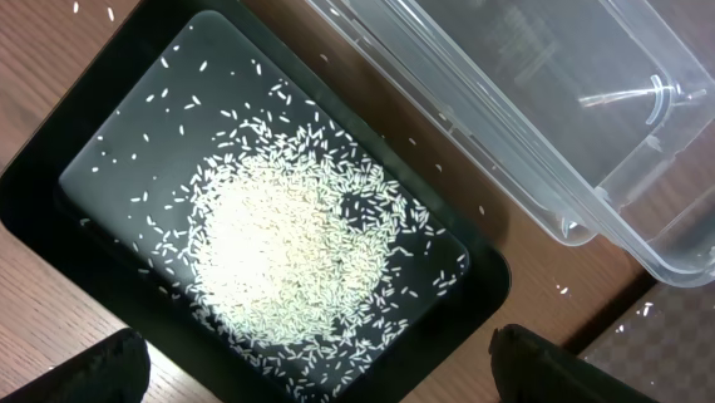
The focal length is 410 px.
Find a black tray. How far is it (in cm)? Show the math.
Position in the image: (30, 197)
Edges: (81, 76), (414, 385)
Size in the image = sqrt((414 - 81)**2 + (385 - 76)**2) = 454 px
Real size ~ 27.9 cm
Depth = focal length * real size / size in the image = 410 * 27.9 / 454 = 25.2 cm
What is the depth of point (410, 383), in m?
0.274
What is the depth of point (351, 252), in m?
0.281
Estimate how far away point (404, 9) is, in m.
0.159
